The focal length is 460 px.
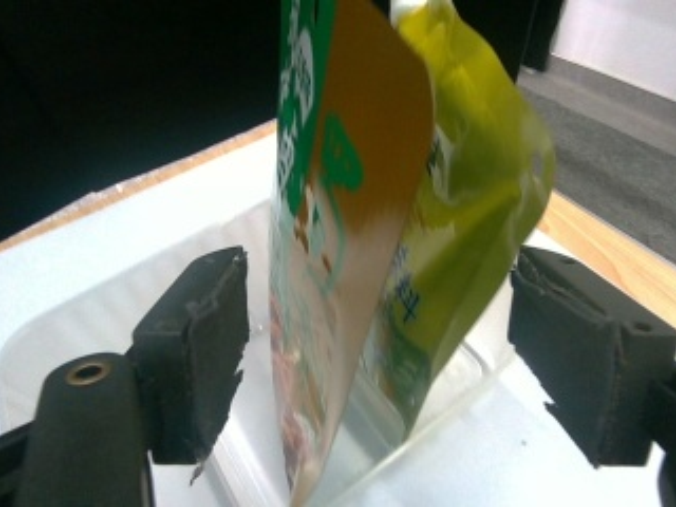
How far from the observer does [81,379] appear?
6.5 cm

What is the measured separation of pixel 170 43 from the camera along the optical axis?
1090 mm

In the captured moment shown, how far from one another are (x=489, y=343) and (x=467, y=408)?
4.2 centimetres

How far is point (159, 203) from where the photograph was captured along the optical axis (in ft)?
1.381

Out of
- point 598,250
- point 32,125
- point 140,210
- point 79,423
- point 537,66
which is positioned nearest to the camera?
point 79,423

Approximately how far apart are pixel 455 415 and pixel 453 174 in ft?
0.573

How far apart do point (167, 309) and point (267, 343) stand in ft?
0.780

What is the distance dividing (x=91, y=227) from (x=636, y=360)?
0.433m

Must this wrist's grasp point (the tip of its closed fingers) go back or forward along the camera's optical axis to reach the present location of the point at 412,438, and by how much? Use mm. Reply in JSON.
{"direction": "forward", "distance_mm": 144}

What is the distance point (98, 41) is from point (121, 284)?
3.273 ft

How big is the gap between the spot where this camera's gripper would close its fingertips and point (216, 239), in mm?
168

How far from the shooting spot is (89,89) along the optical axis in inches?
41.71

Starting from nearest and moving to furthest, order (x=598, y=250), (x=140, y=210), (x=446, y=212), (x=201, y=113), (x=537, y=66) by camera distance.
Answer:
(x=446, y=212)
(x=598, y=250)
(x=140, y=210)
(x=201, y=113)
(x=537, y=66)

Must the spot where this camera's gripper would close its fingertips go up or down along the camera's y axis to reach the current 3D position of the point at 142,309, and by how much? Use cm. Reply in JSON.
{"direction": "down", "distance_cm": 2.5}

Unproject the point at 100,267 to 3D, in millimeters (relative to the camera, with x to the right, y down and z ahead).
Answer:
(-194, 11, 376)

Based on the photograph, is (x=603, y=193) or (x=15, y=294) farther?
(x=603, y=193)

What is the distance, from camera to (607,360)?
69 mm

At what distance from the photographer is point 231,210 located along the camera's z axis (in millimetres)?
406

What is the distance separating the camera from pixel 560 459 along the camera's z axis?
0.802ft

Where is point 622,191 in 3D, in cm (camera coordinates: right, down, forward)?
(80.4, -17.6, 128.6)

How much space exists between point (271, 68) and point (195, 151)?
12.45 inches

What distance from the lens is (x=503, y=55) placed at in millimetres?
1262

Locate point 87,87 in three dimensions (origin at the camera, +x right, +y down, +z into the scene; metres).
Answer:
(-0.577, -0.382, 1.056)

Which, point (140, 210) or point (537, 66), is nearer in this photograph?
point (140, 210)

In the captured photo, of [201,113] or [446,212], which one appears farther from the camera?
[201,113]

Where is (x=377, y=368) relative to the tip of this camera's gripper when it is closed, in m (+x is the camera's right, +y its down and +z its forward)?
(0.009, 0.048, 0.104)

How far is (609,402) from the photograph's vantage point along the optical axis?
0.070 meters
